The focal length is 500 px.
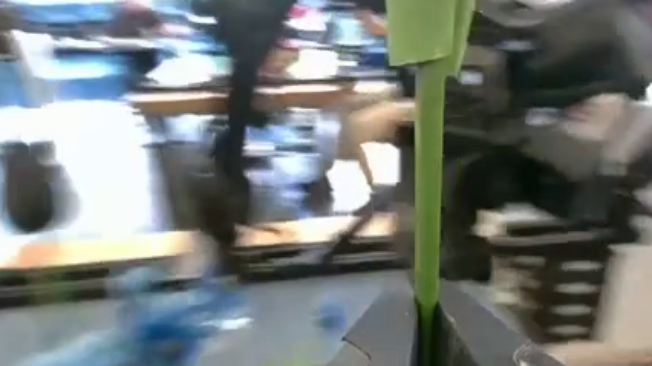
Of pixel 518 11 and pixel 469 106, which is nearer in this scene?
pixel 469 106

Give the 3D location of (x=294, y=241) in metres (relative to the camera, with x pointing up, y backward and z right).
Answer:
(-0.089, -0.760, -0.046)

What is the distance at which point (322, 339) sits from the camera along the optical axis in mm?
586

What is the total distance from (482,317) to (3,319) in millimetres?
768

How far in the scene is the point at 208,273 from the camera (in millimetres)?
716

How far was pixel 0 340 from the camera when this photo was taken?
64.2 centimetres

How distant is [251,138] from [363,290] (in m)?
0.249

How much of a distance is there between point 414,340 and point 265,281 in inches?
25.76

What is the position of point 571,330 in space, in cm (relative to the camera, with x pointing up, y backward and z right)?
(-23.6, -74.8, 39.6)

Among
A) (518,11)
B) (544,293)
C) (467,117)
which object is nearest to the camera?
(467,117)

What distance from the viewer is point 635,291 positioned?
6.088ft

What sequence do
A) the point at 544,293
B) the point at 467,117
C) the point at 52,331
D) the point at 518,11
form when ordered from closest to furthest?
the point at 467,117
the point at 518,11
the point at 52,331
the point at 544,293

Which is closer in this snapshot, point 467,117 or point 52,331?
point 467,117

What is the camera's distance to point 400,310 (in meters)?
0.086

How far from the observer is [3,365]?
1.964 feet

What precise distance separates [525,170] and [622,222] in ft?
1.725

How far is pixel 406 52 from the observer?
0.093 m

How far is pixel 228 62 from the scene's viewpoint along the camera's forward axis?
533 mm

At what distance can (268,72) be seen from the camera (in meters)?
0.547

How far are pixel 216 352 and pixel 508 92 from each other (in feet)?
1.486

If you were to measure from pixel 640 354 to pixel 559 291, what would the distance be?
3.749ft

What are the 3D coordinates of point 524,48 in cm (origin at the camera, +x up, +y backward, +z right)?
(8.7, -31.3, 12.8)

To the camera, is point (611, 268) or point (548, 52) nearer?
point (548, 52)
